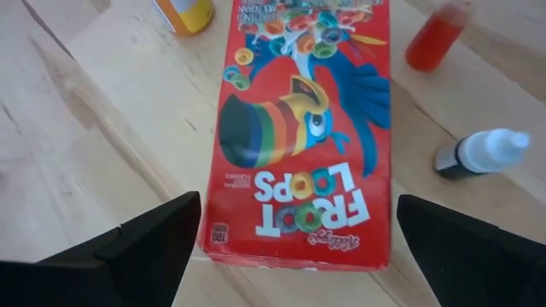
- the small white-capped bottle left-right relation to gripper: right
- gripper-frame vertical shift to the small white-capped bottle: up 2.1 cm
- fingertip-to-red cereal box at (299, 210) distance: 0.3 cm
